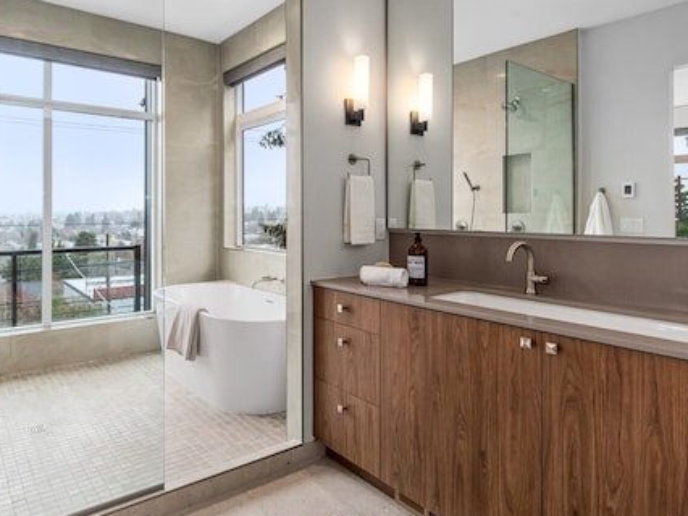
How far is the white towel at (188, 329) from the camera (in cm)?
295.1
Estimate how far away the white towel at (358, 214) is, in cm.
249.6
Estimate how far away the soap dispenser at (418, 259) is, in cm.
227.7
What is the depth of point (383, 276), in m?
2.201
